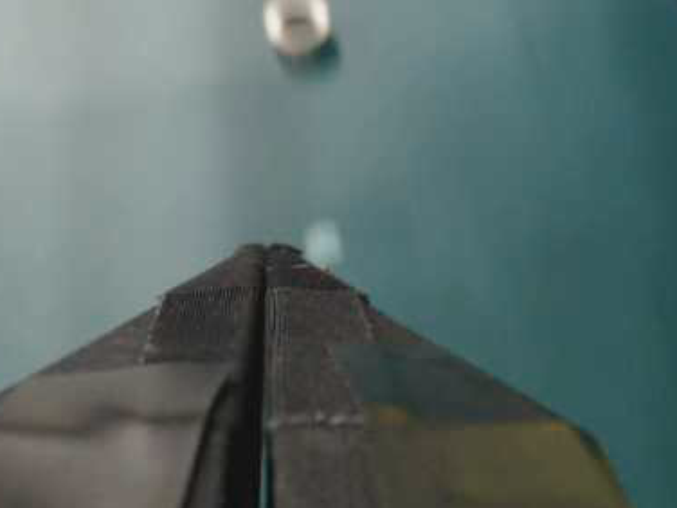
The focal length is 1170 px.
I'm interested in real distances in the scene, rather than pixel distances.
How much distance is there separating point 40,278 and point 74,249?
1.4 centimetres

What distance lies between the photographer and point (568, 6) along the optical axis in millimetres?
381

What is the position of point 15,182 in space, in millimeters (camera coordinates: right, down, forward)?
(-105, -23, 375)

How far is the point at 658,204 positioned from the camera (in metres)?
0.340

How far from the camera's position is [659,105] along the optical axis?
1.171ft

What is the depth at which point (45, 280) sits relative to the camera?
35.3cm

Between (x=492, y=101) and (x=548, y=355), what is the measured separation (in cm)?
8.8

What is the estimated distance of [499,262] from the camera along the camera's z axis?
0.338 m

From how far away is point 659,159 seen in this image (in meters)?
0.348

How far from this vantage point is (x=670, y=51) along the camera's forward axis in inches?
14.42

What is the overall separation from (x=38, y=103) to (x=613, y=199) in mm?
190

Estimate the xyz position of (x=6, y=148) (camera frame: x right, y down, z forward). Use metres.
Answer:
(-0.110, -0.035, 0.383)

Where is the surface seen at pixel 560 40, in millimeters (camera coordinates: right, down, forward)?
(70, -68, 375)

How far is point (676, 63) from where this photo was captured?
0.364 m

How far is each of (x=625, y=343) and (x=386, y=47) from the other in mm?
127

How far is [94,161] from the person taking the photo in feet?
1.228

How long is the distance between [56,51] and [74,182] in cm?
5.9

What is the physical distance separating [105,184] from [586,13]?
6.42 inches
